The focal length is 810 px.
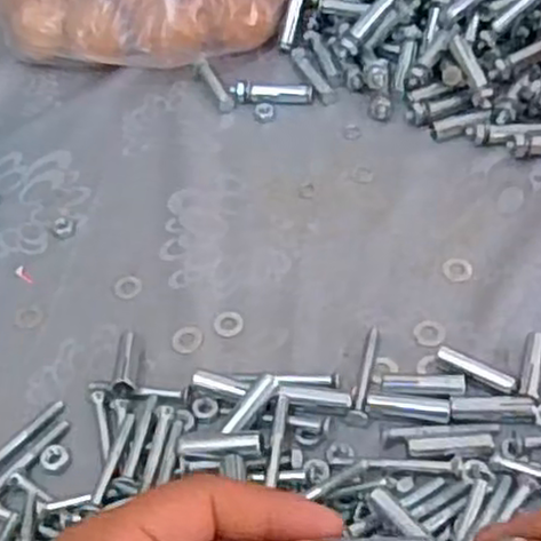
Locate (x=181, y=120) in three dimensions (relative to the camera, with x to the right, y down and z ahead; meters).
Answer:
(-0.061, -0.101, 0.545)

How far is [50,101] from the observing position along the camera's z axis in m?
0.573

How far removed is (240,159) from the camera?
1.693 feet

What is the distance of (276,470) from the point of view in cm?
36.1

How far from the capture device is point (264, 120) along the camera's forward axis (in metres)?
0.540

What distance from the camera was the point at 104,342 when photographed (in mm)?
430

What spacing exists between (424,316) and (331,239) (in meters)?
0.075

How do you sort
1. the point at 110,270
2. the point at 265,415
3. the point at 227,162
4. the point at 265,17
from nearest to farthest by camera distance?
the point at 265,415, the point at 110,270, the point at 227,162, the point at 265,17

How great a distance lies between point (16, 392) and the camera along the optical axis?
1.345 ft

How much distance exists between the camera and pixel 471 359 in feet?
1.314

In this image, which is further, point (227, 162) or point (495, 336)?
point (227, 162)

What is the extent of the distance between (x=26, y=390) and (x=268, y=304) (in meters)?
0.135

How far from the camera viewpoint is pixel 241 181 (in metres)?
0.503

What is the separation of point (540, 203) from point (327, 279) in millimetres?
135

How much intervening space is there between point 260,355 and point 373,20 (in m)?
0.267

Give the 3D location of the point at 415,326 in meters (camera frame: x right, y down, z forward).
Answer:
(0.076, 0.029, 0.424)

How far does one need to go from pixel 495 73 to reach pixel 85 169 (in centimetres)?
27.1

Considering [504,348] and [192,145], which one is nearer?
[504,348]

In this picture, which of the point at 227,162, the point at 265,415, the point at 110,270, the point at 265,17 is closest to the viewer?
the point at 265,415

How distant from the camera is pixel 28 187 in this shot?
51.5 centimetres

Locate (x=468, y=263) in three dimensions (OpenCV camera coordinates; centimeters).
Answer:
(10.9, -0.4, 44.9)

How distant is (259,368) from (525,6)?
308 millimetres

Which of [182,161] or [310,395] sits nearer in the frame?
[310,395]
